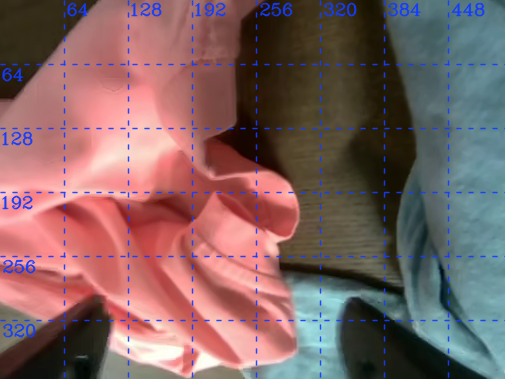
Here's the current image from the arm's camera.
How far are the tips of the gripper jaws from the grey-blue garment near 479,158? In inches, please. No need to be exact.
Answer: I estimate 3 inches.
